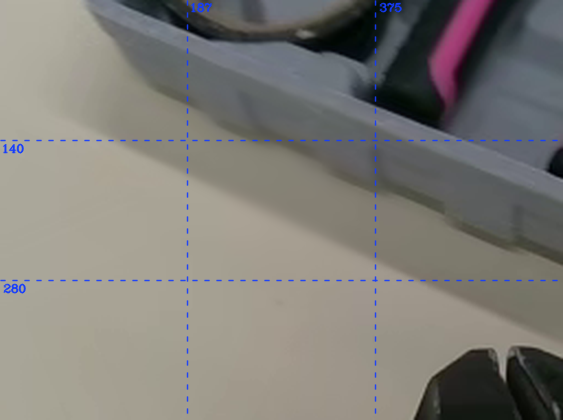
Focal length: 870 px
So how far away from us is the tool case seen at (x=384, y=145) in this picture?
about 133 millimetres
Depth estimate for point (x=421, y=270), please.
about 140 millimetres
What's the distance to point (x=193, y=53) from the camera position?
about 145 millimetres
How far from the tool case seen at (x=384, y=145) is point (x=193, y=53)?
about 35 millimetres
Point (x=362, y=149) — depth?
about 139 millimetres
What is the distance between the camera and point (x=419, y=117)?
about 137 millimetres
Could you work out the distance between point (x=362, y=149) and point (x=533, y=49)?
about 40 millimetres
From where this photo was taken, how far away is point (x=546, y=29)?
about 154 millimetres
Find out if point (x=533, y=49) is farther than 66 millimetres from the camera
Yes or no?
yes
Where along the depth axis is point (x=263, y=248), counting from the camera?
about 148 millimetres
